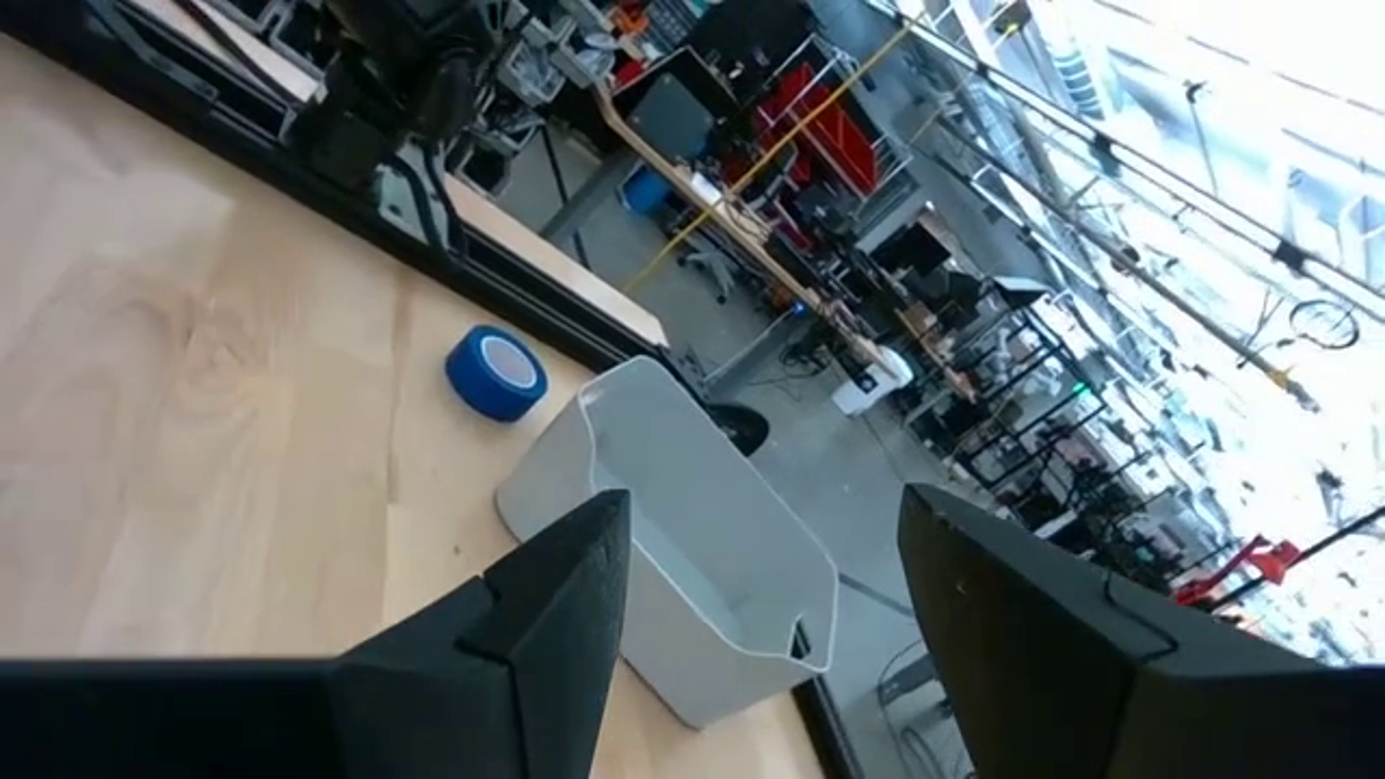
Does the blue roll @ (498, 377) surpass 12 cm in width?
1: No
2: Yes
1
Which one is farther, camera-wise: the white bin @ (732, 572) or the blue roll @ (498, 377)?
1: the blue roll
2: the white bin
2
